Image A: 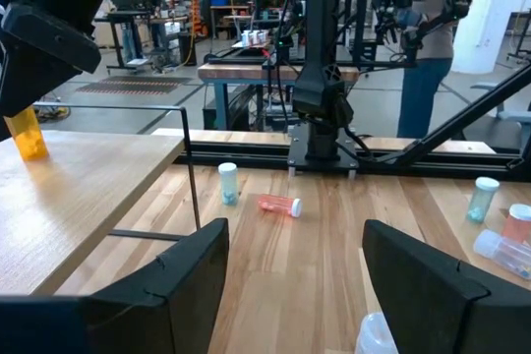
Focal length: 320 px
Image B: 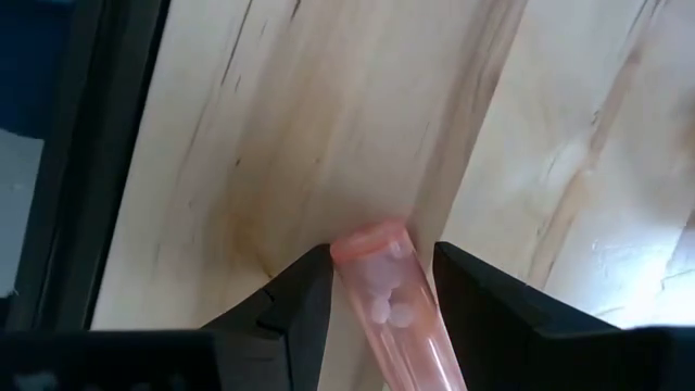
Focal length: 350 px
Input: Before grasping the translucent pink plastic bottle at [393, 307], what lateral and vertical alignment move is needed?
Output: Shift it 1 mm to the right and 14 mm down.
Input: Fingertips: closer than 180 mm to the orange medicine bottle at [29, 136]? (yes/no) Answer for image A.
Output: no
